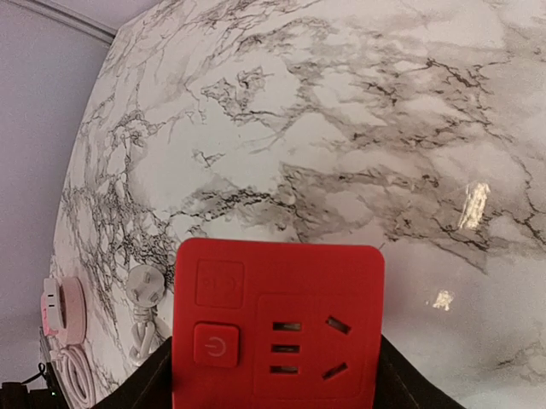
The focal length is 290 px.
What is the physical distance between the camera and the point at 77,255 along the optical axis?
0.37 meters

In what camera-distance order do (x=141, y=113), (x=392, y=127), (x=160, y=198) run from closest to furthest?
(x=392, y=127) → (x=160, y=198) → (x=141, y=113)

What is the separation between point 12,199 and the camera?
1.526 feet

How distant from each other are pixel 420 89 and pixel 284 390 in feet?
0.45

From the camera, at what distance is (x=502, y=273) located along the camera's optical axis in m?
0.09

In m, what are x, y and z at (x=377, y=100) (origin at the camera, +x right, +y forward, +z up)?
(0.056, 0.136, 0.051)

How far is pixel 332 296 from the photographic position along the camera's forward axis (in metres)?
0.07

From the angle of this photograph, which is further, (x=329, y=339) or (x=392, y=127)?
(x=392, y=127)

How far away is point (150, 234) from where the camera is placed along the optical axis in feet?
0.79

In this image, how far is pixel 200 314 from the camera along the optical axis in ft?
0.25

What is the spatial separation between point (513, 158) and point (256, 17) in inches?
8.10

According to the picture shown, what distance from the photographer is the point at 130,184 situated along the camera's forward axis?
0.920 ft

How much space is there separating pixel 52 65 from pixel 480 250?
726 millimetres

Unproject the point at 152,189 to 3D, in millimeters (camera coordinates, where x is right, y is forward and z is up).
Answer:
(-102, 251, 11)

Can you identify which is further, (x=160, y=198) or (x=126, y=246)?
(x=126, y=246)

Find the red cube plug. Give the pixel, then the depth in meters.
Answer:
(277, 319), 0.074 meters

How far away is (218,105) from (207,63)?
0.177ft

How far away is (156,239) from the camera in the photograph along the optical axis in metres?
0.23
